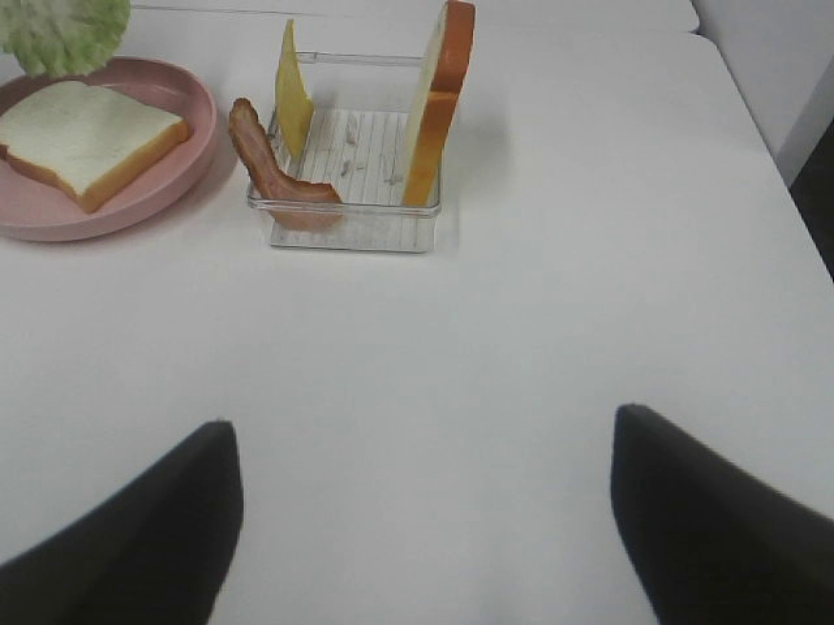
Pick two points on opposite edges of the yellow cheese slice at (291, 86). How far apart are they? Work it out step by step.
Physical size ≈ 9.6 cm
Edge pixels: (285, 31), (300, 156)
Size in pixels = √((300 − 285)² + (156 − 31)²) = 126 px
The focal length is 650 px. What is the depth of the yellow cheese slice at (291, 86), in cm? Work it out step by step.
Distance from the camera = focal length × physical size / size in pixels = 650 × 9.6 / 126 = 49.5 cm
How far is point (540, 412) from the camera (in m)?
0.394
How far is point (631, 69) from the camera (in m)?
0.632
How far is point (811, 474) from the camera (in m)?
0.371
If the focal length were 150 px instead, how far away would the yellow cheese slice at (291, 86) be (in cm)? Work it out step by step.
Distance from the camera = focal length × physical size / size in pixels = 150 × 9.6 / 126 = 11.4 cm
